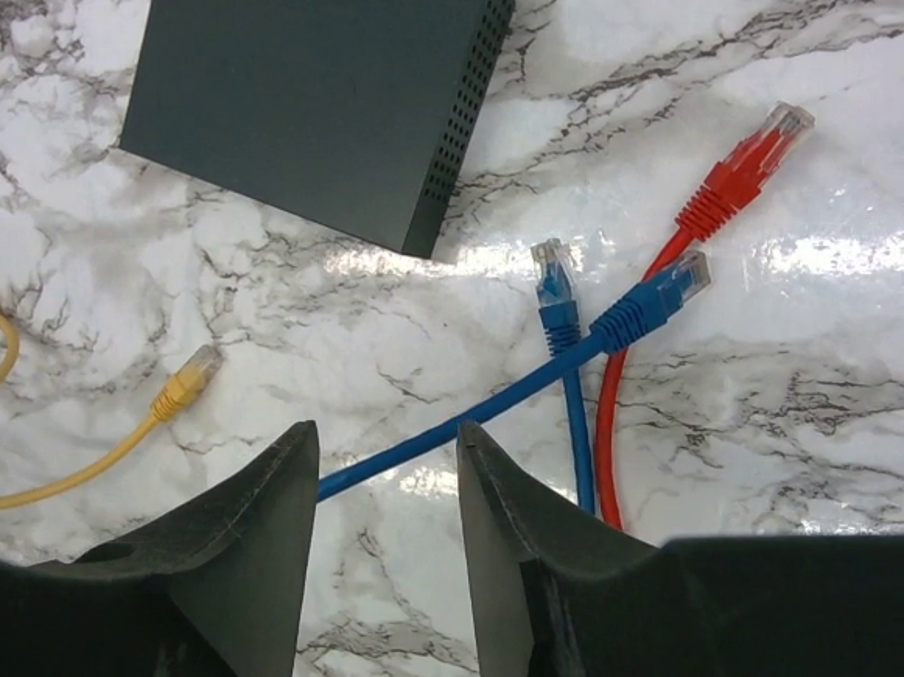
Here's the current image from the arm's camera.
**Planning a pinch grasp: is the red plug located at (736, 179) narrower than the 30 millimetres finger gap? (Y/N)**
Y.

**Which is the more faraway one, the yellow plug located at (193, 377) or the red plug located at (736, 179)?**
The yellow plug.

